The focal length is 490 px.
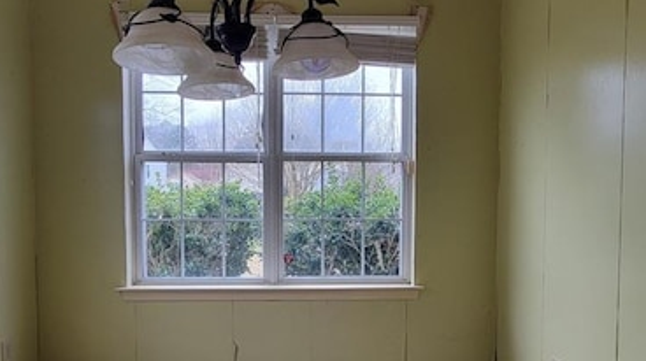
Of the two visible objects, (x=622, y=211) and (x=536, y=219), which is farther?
(x=536, y=219)

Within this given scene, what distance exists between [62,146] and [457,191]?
218cm

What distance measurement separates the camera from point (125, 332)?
2.62 m

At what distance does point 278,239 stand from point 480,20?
1.65 meters

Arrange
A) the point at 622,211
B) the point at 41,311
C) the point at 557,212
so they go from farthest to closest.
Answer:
the point at 41,311 → the point at 557,212 → the point at 622,211

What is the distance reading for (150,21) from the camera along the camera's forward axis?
4.07 feet

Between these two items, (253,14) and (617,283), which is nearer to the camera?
(617,283)

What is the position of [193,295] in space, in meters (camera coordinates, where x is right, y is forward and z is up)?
(-0.71, 2.63, -0.64)

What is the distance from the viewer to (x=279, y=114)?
278 cm

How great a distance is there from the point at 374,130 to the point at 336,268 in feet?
2.70

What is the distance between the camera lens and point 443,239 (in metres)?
2.74

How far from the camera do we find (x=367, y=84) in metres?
2.82

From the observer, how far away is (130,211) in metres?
2.69

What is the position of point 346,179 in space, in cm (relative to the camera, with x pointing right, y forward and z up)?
(13, 281, 0)

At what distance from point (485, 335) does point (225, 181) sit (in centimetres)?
171

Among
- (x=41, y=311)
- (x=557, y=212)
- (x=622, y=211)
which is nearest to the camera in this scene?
(x=622, y=211)

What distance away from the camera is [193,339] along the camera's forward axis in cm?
263

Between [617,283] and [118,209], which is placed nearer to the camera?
[617,283]

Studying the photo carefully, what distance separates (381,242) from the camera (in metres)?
2.81

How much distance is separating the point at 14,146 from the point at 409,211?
2110mm

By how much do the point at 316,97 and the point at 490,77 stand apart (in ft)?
3.17

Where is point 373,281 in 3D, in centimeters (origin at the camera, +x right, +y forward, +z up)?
(29, 277, -59)

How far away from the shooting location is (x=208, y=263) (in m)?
2.74
